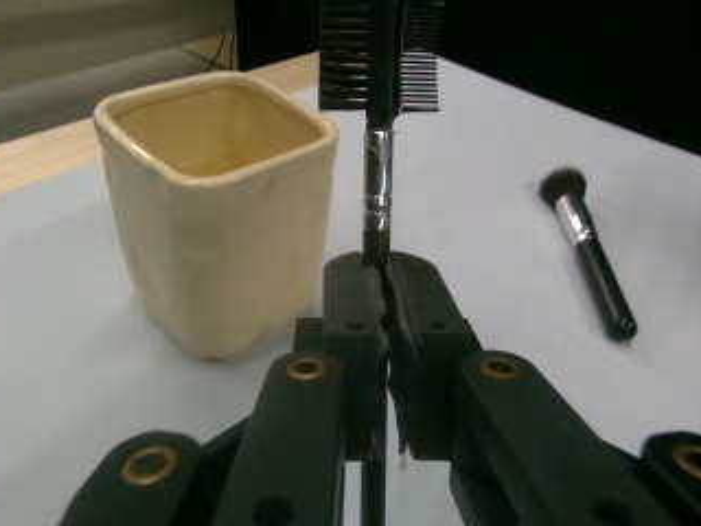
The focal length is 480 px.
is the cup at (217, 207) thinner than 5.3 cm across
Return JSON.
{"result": false}

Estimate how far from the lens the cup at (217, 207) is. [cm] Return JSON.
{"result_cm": 16.8}

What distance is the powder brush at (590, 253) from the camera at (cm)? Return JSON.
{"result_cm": 31.8}

